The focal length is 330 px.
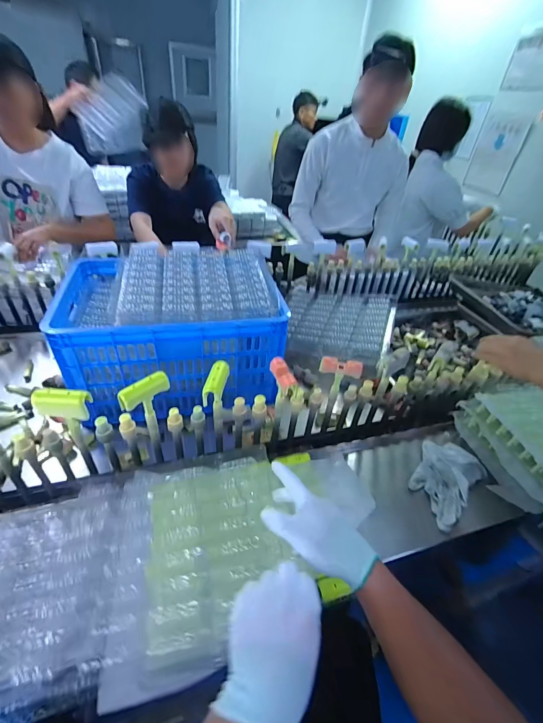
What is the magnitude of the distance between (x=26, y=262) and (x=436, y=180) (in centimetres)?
171.6

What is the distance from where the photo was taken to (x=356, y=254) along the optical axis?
1211 mm

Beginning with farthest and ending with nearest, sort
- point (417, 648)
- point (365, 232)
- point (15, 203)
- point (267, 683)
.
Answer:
point (365, 232) → point (15, 203) → point (417, 648) → point (267, 683)

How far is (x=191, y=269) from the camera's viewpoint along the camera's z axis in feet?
2.66

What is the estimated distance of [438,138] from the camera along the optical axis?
1.49 m

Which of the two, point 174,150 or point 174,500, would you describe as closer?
point 174,500

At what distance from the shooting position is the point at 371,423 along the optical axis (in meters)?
0.79

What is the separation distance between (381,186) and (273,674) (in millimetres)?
1585

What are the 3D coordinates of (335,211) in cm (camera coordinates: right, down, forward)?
(28.0, -65.7, 144.8)

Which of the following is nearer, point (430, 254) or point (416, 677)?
point (416, 677)

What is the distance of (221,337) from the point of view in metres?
0.71

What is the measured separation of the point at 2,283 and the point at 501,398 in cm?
133.3

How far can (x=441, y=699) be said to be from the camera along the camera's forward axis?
354mm

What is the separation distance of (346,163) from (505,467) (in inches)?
48.07

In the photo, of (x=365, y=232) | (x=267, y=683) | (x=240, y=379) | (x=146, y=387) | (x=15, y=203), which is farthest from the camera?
(x=365, y=232)

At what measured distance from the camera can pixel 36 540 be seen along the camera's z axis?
546mm

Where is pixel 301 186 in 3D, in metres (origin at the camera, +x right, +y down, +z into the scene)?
(0.131, -0.767, 1.440)

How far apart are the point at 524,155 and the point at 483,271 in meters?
0.83

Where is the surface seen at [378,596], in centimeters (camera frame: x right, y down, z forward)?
(12.2, 26.8, 37.5)

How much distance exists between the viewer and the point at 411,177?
159.9cm

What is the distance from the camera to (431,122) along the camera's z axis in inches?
58.64

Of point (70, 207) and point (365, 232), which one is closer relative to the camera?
point (70, 207)

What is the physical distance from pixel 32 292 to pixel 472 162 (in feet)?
8.09
